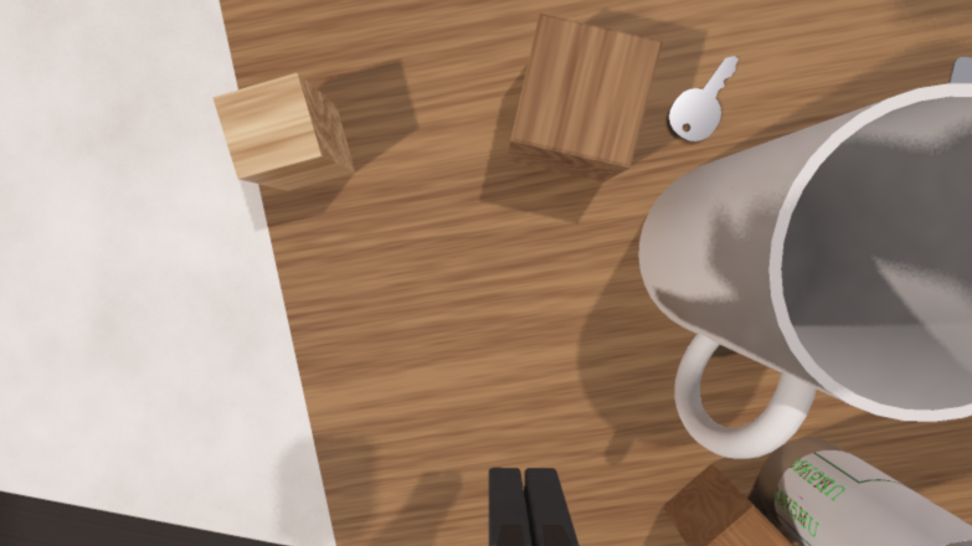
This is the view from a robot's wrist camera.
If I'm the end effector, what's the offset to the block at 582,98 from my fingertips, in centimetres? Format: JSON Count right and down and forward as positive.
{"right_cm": 2.6, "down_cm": -11.8, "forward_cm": 6.6}
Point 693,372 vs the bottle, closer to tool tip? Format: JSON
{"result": "point 693,372"}
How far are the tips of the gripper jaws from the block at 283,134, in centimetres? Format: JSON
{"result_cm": 15.4}
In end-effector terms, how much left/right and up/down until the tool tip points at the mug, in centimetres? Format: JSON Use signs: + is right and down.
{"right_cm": 14.5, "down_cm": -5.4}
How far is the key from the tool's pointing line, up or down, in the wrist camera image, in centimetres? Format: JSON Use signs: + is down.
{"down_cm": -12.7}
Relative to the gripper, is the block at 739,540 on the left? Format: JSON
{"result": false}
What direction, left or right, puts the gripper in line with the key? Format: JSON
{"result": "right"}
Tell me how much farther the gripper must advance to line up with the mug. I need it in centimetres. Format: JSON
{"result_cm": 8.3}
